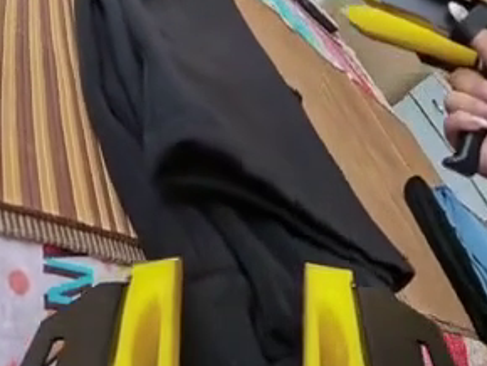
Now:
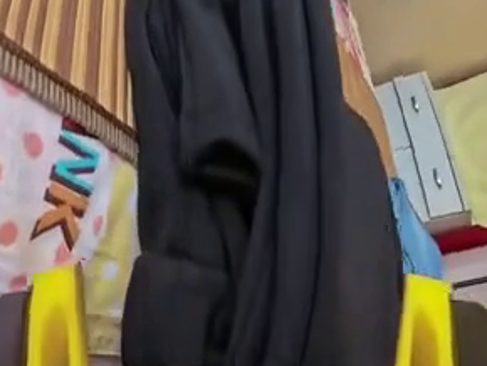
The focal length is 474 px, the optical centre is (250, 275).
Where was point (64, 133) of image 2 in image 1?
[48, 261]
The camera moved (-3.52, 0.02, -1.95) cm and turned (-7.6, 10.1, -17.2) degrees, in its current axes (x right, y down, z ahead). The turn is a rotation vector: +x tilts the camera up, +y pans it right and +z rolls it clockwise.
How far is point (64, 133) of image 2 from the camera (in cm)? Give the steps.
Match in image 1: (48, 261)
Lens distortion: too large to triangulate
Depth ≈ 22.2 cm
